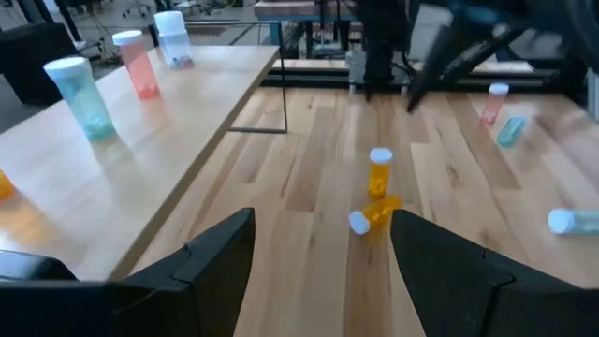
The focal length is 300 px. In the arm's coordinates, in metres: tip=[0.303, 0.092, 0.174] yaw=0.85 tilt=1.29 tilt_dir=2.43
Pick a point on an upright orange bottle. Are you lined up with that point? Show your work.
Upright orange bottle: at (380, 172)
Going straight down, the gripper lands: below the picture
Gap right in the picture ≈ 0.079 m
Gap up in the picture ≈ 0.225 m
Picture right, in the arm's axes = (cos(yaw), sin(yaw)) = (cos(0.85), sin(0.85)) = (0.660, 0.751)
Picture up, in the arm's axes = (-sin(yaw), cos(yaw)) = (-0.751, 0.660)
Move = gap right × picture right + gap up × picture up = 0.079 × (0.660, 0.751) + 0.225 × (-0.751, 0.660) = (-0.117, 0.208) m
New position = tip + move = (0.303, 0.092) + (-0.117, 0.208) = (0.186, 0.300) m
Distance to move = √((-0.117)² + 0.208²) = 0.239 m
Lined up (within 0.02 m)? 0.239 ≥ 0.02, so no
